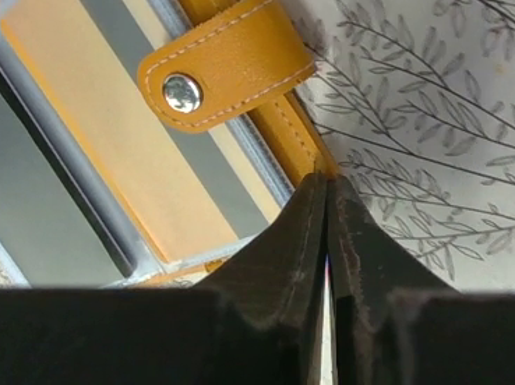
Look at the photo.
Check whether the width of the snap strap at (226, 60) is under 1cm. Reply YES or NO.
NO
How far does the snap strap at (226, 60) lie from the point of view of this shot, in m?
0.129m
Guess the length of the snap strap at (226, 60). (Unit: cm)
3.8cm
